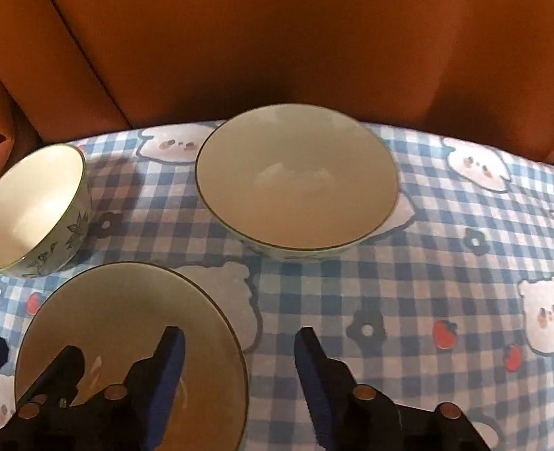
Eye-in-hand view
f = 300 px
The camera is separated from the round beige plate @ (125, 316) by 12.6 centimeters.
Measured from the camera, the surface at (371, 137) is 19.5 centimeters away.
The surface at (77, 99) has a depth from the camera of 25.7 centimeters.
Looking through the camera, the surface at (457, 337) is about 18.6 centimeters away.
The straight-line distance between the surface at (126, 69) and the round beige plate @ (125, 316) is 25.2 centimeters.
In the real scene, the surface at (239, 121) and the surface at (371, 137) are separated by 9.4 centimeters, point to point.
